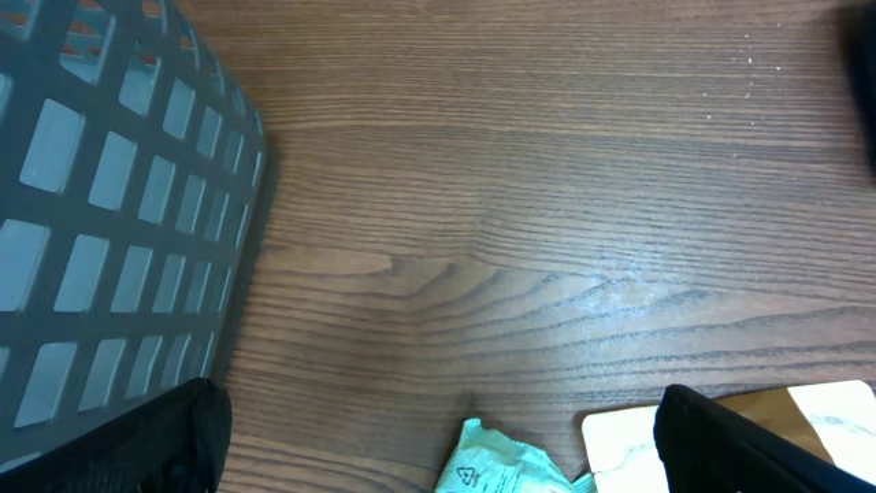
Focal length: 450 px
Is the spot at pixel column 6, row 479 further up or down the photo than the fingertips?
Down.
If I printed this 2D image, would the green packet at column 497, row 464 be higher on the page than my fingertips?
No.
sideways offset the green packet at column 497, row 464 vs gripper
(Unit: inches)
Right 1.2 inches.
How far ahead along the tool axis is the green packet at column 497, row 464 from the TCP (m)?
About 0.088 metres.
